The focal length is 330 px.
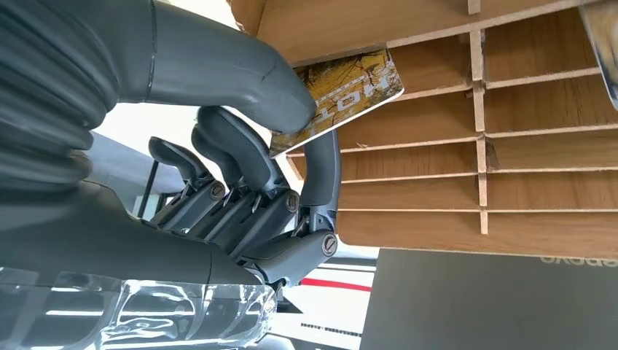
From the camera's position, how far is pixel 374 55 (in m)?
0.121

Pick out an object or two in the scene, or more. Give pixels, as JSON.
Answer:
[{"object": "gold-patterned room key card", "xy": [347, 93]}]

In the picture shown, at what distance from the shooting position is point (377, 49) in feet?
0.396
